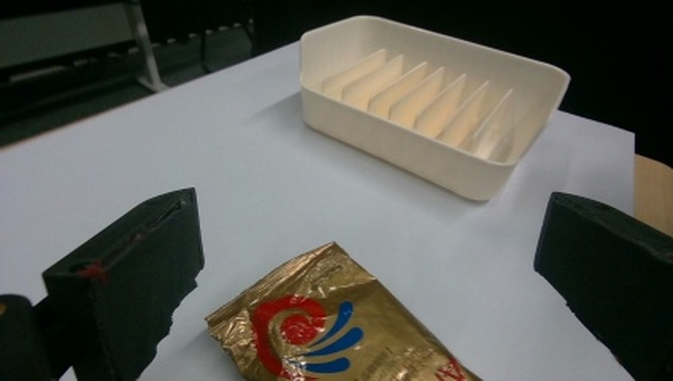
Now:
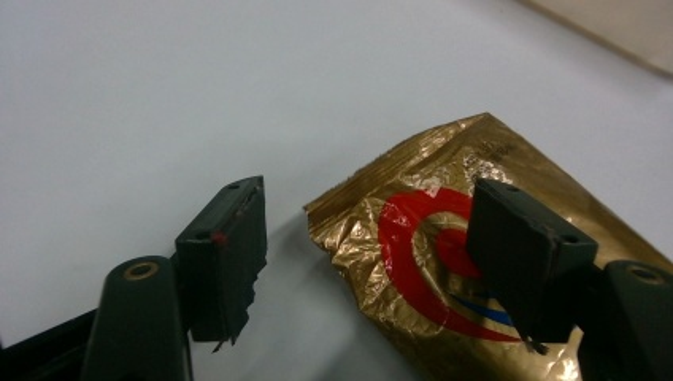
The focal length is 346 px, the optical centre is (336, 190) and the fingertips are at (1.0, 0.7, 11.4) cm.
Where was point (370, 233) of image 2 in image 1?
[247, 328]
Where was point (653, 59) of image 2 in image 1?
[459, 192]
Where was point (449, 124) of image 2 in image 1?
[309, 252]
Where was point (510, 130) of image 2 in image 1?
[345, 253]
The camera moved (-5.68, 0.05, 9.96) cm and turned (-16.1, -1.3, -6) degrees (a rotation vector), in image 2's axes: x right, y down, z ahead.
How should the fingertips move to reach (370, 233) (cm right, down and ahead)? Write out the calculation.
In image 1: (247, 328)
Lens distortion: small
Without the rotation = (247, 328) rotated by (16.1, 1.3, 6) degrees = (253, 215)
Shift in x = 253 - 370 = -117 px
Pixels from centre = 253 - 336 = -83 px
Depth = (focal length · move right - pixels from centre · move ahead) / shift = (346 · (-5.68) - (-83) · 9.96) / (-117) = (-1965.28 - (-826.68)) / (-117) = -1138.6 / (-117) = 9.7 cm
Right of the camera = (x - centre x) · depth / focal length = (370 - 336) · 9.7 / 346 = 1.0 cm
Down from the camera = (y - centre y) · depth / focal length = (233 - 190) · 9.7 / 346 = 1.2 cm
Offset = (right, down, depth) - fingertips = (1.0, 1.2, 9.7) - (1.0, 0.7, 11.4) = (0.0, 0.5, -1.7) cm
Between the fingers? yes
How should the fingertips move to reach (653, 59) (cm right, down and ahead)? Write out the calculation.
In image 1: (459, 192)
Lens distortion: small
Without the rotation = (459, 192) rotated by (16.1, 1.3, 6) degrees = (477, 106)
Shift in x = 477 - 653 = -176 px
Pixels from centre = 477 - 336 = 141 px
Depth = (focal length · move right - pixels from centre · move ahead) / shift = (346 · (-5.68) - 141 · 9.96) / (-176) = (-1965.28 - 1404.36) / (-176) = -3369.64 / (-176) = 19.1 cm
Right of the camera = (x - centre x) · depth / focal length = (653 - 336) · 19.1 / 346 = 17.5 cm
Down from the camera = (y - centre y) · depth / focal length = (59 - 190) · 19.1 / 346 = -7.2 cm
Offset = (right, down, depth) - fingertips = (17.5, -7.2, 19.1) - (1.0, 0.7, 11.4) = (16.5, -7.9, 7.7) cm
Between the fingers? no
